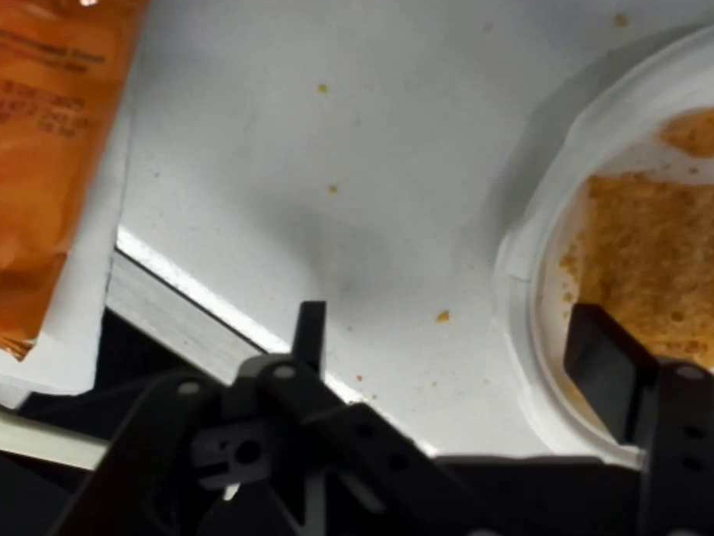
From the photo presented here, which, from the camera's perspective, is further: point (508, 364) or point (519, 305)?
point (508, 364)

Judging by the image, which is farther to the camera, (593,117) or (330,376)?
(330,376)

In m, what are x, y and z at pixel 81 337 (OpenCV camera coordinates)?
(-0.085, 0.022, 0.173)

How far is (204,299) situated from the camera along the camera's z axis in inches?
6.82

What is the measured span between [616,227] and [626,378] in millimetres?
48

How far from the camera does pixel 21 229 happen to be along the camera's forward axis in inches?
5.54

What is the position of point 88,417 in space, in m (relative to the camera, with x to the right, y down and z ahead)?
(-0.090, 0.050, 0.188)

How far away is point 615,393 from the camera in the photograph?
137mm

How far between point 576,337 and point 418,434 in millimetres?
66

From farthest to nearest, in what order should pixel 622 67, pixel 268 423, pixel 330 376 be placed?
pixel 330 376
pixel 622 67
pixel 268 423

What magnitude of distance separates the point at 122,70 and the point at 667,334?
163mm

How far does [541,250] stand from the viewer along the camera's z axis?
15.9 cm

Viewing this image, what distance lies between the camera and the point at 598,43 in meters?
0.15

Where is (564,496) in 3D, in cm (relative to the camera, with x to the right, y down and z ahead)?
(3.2, 3.5, 8.8)

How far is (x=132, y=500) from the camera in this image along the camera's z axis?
0.271ft

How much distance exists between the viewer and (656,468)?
0.09m

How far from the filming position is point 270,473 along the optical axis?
11.8cm

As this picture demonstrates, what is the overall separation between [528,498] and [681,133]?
12.0 cm

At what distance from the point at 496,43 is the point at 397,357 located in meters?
0.10

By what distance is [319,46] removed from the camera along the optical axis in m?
0.15

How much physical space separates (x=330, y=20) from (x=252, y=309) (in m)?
0.09

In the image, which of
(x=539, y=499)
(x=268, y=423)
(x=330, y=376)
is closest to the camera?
(x=539, y=499)

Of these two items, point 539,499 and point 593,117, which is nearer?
point 539,499
